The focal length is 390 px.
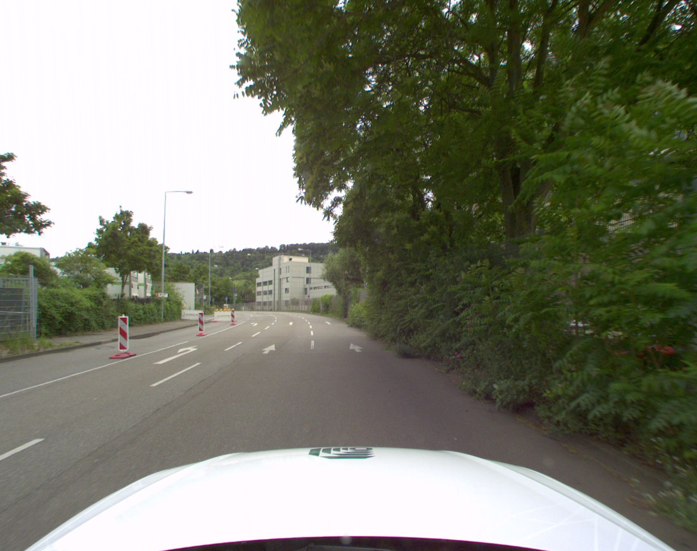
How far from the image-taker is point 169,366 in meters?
9.91

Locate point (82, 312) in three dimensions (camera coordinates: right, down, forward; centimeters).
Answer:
(-1349, 189, 1924)

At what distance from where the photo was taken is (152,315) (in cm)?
3020

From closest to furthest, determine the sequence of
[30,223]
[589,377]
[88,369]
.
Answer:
[589,377], [88,369], [30,223]

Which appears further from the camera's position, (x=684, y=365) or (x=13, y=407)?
(x=13, y=407)

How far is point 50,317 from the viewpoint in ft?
56.4

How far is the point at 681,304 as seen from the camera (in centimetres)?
301

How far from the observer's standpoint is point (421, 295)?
1004cm

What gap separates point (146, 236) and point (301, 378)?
25.6 m

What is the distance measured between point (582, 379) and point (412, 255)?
24.6ft

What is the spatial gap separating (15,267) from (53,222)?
12.8 ft

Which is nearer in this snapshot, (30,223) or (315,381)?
(315,381)

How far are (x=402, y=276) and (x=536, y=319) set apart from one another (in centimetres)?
782

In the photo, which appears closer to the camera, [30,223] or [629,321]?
[629,321]

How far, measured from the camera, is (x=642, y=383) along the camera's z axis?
3189mm

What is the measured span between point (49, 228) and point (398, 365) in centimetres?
1466

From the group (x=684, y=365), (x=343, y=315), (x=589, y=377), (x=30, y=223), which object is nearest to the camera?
(x=684, y=365)

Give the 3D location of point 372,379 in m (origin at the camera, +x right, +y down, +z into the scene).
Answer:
(0.50, 2.13, 7.99)

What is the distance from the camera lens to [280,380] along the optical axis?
797 centimetres

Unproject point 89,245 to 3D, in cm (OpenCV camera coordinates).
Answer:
(-1776, -197, 2627)

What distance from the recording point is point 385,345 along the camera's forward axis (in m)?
14.7

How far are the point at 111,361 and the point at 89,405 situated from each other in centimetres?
587

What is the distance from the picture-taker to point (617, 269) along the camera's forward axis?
3.52m
